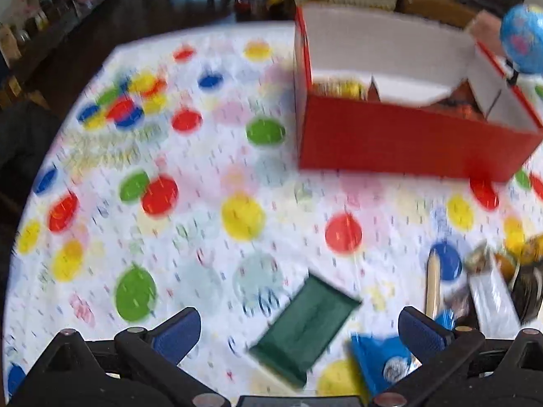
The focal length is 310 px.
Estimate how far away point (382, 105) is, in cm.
23.3
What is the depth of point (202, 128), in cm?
34.2
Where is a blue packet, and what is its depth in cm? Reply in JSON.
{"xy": [380, 360], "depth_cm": 21.3}
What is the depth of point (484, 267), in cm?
24.5
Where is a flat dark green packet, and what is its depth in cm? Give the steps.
Position in the image: (307, 333)
Edge pixels: (281, 311), (329, 345)
Size in the image = sqrt((329 - 281)**2 + (345 - 311)**2) = 59 px
Actual size ~ 4.7 cm
Depth = focal length * actual size / size in the image = 310 * 4.7 / 59 = 24.7 cm
